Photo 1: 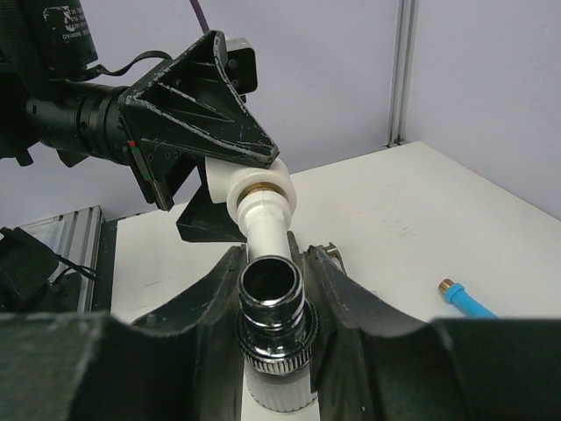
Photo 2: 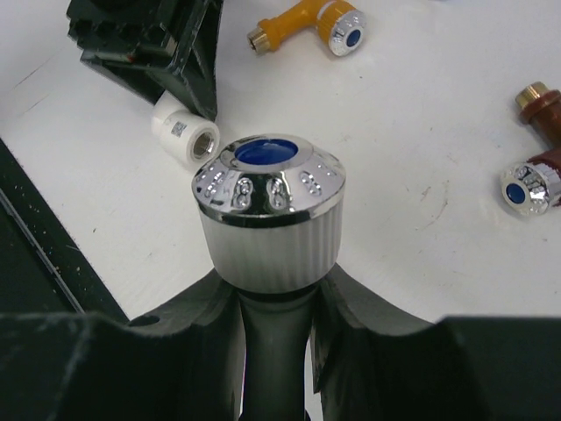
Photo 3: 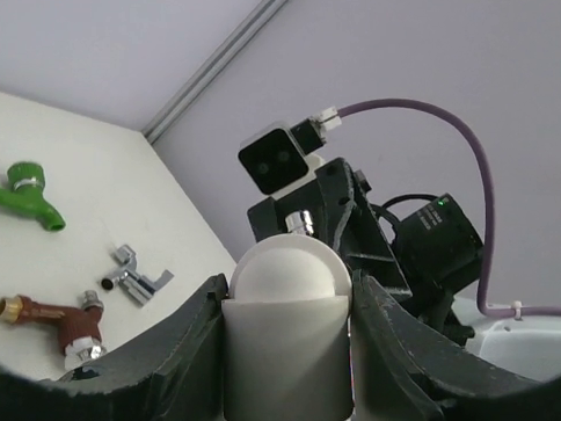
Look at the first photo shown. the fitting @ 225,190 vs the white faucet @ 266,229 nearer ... The white faucet.
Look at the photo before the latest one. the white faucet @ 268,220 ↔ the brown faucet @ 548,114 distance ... 0.273 m.
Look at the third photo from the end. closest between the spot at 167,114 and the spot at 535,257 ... The spot at 167,114.
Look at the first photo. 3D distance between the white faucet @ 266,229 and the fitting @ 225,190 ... 0.054 m.
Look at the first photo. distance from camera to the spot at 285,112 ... 0.751 m.
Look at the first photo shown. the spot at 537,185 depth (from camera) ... 0.563 m.
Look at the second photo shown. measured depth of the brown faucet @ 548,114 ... 0.246 m.
